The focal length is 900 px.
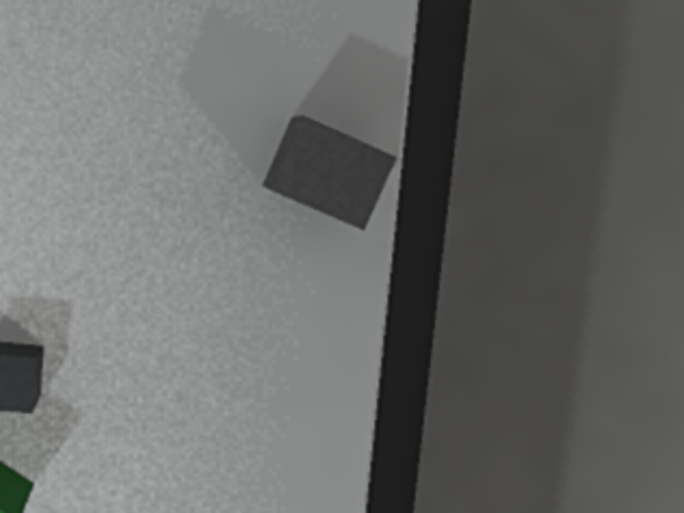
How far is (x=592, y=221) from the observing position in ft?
2.827

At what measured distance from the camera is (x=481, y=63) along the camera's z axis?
47.16 inches

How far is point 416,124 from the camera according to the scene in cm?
126.5

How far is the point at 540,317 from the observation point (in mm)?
956

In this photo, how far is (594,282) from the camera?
2.779ft

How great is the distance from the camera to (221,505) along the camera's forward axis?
379mm

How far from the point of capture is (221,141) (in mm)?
360
